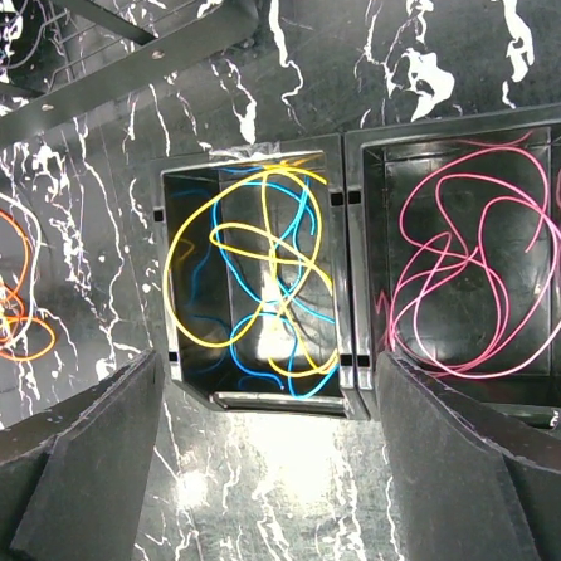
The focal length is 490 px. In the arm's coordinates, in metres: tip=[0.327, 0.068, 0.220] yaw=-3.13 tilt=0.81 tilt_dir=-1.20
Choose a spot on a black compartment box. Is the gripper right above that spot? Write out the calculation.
Black compartment box: pixel (559, 391)
Spot straight below the gripper: (355, 303)
Offset right in the image: about 0.110 m
Offset up in the image: about -0.055 m
Image right, in the arm's axes = (cos(yaw), sin(yaw)) = (cos(-3.13), sin(-3.13)) = (-1.000, -0.012)
Image up, in the arm's axes = (-sin(yaw), cos(yaw)) = (0.012, -1.000)
Move = offset right * image right + offset up * image up = 0.110 * (-1.000, -0.012) + (-0.055) * (0.012, -1.000) = (-0.111, 0.054) m
Target = tip + move = (0.327, 0.068) + (-0.111, 0.054) = (0.216, 0.122) m
Length of the move = sqrt((-0.111)^2 + 0.054^2) = 0.123 m
Lined up (within 0.02 m)? 0.123 >= 0.02, so no
